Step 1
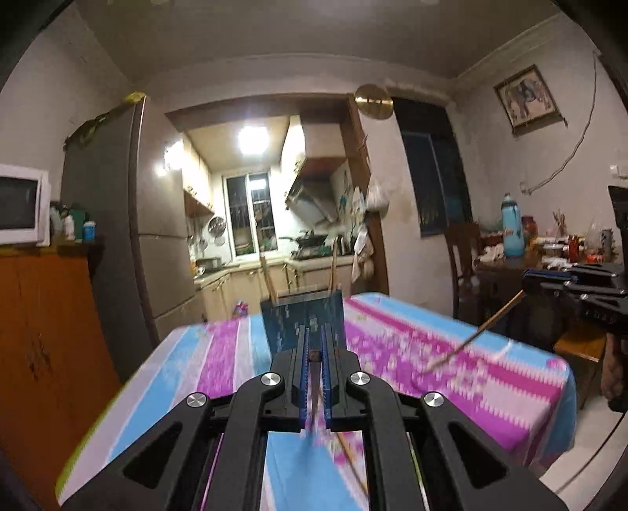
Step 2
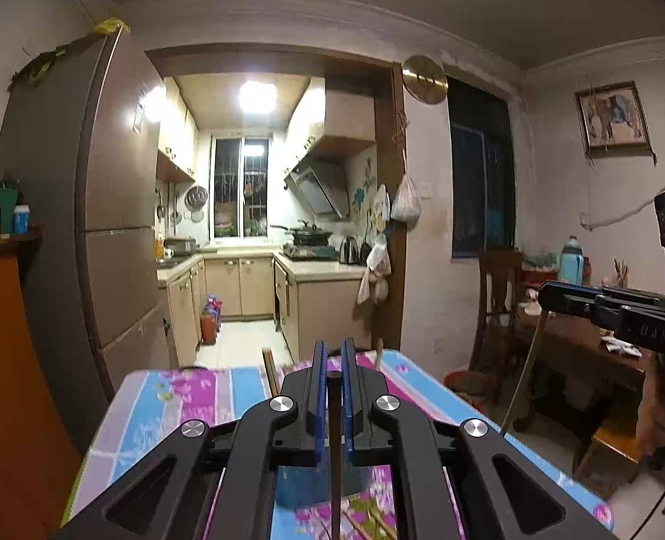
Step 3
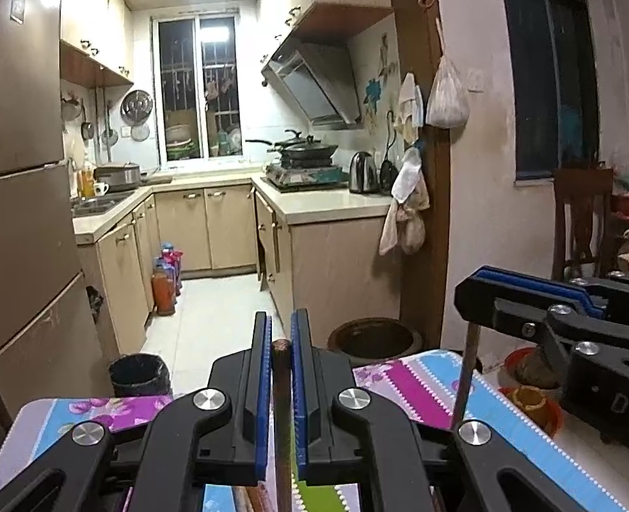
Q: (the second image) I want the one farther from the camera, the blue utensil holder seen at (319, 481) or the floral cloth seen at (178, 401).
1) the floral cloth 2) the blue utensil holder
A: 1) the floral cloth
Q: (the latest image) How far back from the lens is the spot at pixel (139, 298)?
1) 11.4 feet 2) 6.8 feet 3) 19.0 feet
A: 2) 6.8 feet
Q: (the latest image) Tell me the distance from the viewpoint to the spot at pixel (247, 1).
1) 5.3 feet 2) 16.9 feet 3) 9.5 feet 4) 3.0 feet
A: 3) 9.5 feet
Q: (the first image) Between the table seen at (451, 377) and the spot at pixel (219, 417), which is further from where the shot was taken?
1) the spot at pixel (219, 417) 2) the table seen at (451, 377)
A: 2) the table seen at (451, 377)
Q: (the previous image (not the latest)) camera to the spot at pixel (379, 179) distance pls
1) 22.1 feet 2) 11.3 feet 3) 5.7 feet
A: 3) 5.7 feet
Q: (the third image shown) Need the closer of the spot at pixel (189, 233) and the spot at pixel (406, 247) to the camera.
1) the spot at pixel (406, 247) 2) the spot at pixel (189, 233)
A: 1) the spot at pixel (406, 247)
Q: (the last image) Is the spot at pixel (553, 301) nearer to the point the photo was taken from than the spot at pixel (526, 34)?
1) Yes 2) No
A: 1) Yes
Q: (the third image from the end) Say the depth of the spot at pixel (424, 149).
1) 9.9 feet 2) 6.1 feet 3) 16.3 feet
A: 2) 6.1 feet
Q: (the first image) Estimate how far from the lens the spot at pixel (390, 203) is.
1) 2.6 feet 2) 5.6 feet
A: 2) 5.6 feet
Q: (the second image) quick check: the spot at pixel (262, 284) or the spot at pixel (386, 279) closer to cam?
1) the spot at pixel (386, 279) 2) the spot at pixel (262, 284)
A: 1) the spot at pixel (386, 279)
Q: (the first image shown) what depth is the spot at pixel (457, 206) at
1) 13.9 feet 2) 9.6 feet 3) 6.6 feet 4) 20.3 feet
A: 3) 6.6 feet
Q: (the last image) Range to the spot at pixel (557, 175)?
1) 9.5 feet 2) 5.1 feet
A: 2) 5.1 feet
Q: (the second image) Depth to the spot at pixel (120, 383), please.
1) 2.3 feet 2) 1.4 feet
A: 1) 2.3 feet
